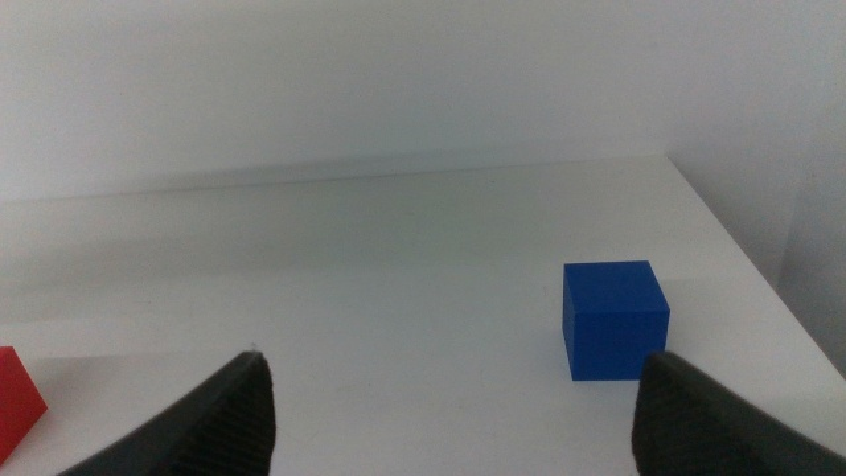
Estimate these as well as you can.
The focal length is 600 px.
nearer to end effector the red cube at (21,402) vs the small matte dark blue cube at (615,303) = the small matte dark blue cube
